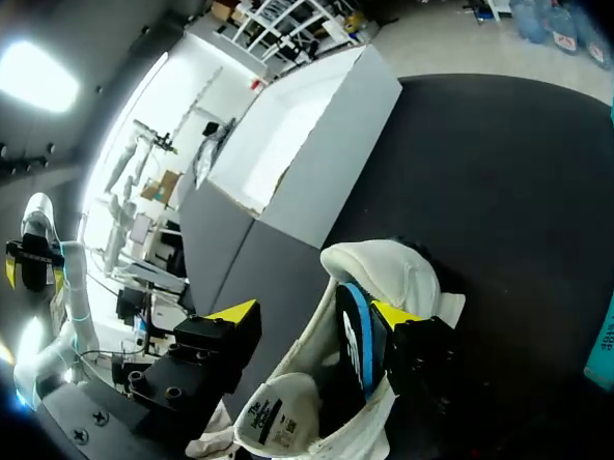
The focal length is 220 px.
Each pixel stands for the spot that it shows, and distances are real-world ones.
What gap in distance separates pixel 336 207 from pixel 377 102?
0.530 ft

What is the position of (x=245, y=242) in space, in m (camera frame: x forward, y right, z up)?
(0.449, -0.129, -0.027)

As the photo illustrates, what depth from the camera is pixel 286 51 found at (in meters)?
2.986

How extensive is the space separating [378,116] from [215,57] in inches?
199.72

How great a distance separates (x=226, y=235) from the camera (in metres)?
0.541

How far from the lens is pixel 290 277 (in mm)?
309

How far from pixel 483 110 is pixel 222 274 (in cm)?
56.9

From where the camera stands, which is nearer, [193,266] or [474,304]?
[474,304]

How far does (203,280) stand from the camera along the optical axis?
0.567 m

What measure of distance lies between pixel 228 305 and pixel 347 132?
1.260ft

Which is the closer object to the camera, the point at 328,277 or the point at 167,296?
the point at 328,277

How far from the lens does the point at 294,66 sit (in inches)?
139.36

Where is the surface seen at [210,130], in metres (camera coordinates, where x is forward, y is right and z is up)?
(2.476, -1.286, 1.302)

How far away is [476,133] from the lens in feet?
0.563

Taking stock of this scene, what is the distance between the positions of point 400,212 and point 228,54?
513.6 centimetres

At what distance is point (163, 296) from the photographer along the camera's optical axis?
5.813 ft

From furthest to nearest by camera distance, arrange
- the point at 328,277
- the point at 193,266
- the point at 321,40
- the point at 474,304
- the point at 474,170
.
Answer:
the point at 321,40 > the point at 193,266 > the point at 328,277 > the point at 474,170 > the point at 474,304

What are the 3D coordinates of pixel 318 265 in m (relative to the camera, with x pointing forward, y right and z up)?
(0.279, 0.015, -0.046)

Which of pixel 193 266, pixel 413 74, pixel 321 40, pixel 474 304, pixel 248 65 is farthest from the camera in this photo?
pixel 248 65

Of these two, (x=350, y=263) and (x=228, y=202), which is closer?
(x=350, y=263)

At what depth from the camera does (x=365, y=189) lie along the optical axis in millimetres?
267

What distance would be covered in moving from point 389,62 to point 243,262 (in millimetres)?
2317

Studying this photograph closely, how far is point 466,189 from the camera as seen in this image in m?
0.171
